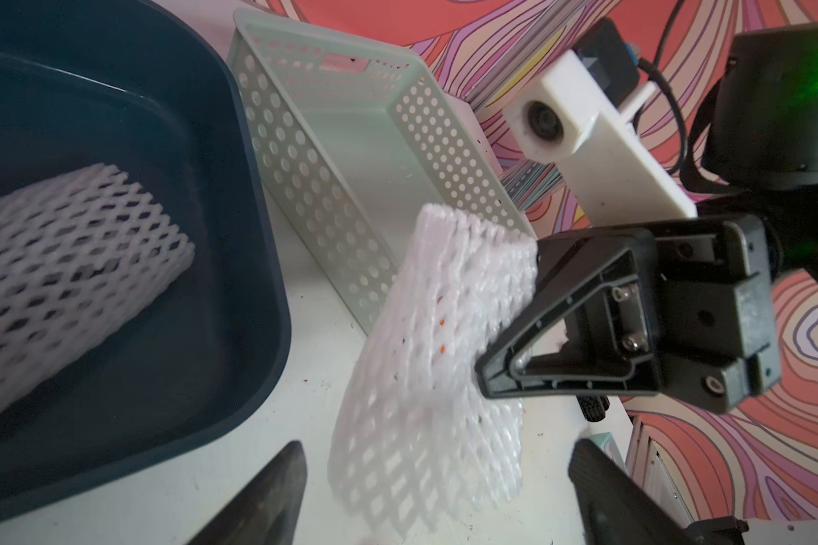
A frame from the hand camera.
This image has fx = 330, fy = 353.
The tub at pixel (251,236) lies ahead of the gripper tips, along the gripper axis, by 12.3 cm.
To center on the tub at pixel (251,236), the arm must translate left.
